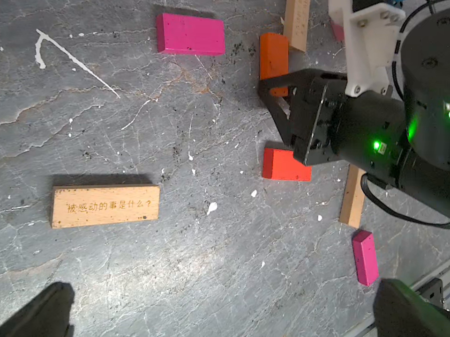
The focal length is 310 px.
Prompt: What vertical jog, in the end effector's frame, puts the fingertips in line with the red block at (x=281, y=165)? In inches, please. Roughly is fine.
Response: Down: 4 inches.

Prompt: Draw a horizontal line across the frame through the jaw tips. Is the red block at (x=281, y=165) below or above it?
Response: Above.

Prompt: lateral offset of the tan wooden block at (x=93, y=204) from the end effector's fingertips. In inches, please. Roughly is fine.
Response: Left: 4 inches.

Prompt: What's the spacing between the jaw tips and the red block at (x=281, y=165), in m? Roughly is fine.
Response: Approximately 0.24 metres.

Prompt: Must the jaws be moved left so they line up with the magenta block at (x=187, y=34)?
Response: Yes.

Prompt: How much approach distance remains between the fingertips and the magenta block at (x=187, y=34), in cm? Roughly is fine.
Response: Approximately 21 centimetres.

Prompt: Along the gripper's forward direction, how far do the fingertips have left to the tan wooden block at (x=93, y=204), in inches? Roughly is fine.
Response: Approximately 4 inches.

